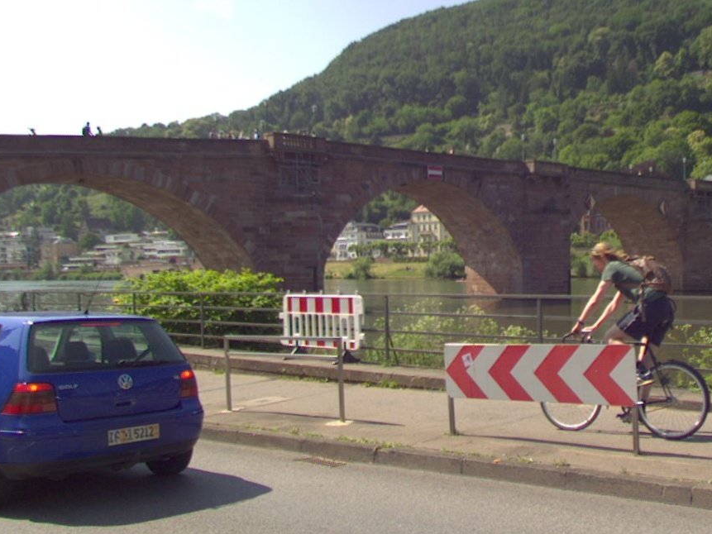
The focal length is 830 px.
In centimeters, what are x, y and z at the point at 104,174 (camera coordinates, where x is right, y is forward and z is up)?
(-1563, 5453, 561)

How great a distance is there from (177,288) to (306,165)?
43.5 m

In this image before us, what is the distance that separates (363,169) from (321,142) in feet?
15.8

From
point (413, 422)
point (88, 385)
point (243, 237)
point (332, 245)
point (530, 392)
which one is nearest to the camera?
point (88, 385)

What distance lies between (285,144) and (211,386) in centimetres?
5552

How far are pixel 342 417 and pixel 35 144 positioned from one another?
4724cm

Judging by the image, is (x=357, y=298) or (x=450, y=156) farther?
(x=450, y=156)

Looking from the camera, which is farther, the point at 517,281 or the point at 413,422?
the point at 517,281

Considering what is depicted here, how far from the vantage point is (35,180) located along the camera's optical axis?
52238mm

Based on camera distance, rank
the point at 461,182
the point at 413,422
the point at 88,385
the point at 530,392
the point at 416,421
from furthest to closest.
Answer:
the point at 461,182
the point at 416,421
the point at 413,422
the point at 530,392
the point at 88,385

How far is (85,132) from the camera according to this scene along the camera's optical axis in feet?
178

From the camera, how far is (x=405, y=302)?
39.1ft

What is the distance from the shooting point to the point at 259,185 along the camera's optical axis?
60833 millimetres

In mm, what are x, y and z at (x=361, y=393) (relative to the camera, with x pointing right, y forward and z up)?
(99, 11643, -1736)

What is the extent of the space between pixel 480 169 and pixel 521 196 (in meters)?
5.71

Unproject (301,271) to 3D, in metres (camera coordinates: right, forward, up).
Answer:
(-3.76, 60.39, -0.35)

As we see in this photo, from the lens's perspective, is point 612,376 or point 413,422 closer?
point 612,376

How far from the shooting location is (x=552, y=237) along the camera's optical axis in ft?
248

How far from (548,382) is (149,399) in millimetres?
3293

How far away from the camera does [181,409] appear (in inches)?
253

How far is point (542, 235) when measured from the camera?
2982 inches

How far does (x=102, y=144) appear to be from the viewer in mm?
54447

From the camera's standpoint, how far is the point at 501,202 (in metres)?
75.0
